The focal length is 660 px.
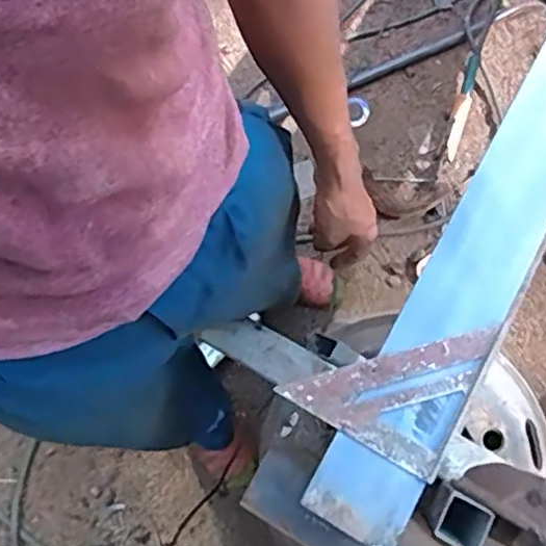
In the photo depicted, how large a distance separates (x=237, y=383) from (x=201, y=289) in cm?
82.2

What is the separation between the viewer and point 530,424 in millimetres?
1071

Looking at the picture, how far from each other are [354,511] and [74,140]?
497mm

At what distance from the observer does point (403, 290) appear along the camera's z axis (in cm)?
139.4

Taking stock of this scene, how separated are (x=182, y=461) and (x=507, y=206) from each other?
93.5 cm

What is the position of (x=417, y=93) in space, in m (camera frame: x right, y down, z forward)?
(0.347, -0.431, 1.508)

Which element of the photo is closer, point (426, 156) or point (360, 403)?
point (360, 403)

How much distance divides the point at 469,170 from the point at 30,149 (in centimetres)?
131.3

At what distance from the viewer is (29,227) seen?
329 millimetres

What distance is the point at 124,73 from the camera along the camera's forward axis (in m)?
0.284

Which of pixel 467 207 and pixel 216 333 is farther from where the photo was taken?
pixel 216 333

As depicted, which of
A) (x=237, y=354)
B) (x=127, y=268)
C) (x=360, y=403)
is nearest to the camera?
(x=127, y=268)

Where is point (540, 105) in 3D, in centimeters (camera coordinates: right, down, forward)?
(32.0, -20.0, 74.3)

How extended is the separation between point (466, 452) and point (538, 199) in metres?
0.347

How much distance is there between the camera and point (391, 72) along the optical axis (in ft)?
5.047

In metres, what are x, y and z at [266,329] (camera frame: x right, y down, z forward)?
(-0.005, 0.073, 0.919)

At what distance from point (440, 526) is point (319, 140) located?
0.449 m

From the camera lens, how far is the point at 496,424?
1075 mm

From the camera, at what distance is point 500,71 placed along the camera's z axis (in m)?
1.507

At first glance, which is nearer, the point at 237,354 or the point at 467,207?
the point at 467,207

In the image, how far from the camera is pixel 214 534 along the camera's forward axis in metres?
1.362

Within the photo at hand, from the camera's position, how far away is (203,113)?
44.0 centimetres

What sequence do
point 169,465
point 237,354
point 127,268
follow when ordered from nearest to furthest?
point 127,268, point 237,354, point 169,465
